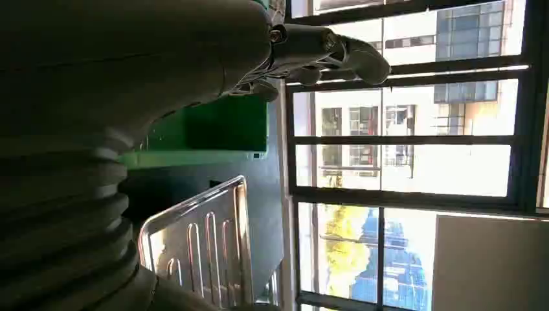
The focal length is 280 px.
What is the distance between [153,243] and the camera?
31.6 cm

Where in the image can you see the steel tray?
(201,247)

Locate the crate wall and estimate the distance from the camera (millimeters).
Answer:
(207, 133), 535 millimeters
